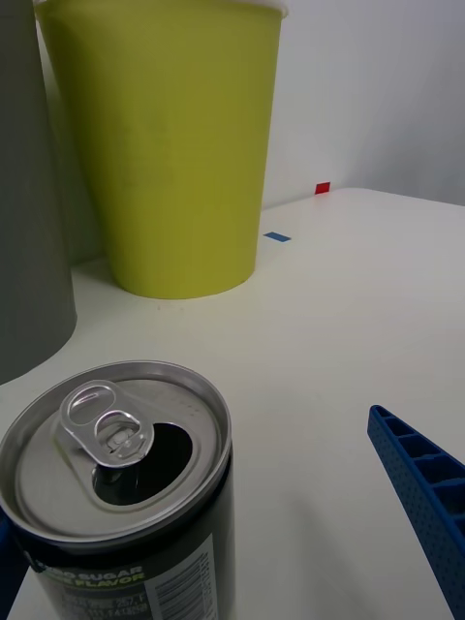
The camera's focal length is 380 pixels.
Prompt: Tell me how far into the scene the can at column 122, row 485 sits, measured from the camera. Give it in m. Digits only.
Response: 0.082

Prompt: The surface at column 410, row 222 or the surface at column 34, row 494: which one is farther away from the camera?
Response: surface at column 410, row 222

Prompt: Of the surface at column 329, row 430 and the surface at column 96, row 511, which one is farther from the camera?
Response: surface at column 329, row 430

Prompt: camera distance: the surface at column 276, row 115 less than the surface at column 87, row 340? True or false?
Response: False

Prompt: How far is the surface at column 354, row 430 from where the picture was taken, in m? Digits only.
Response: 0.219

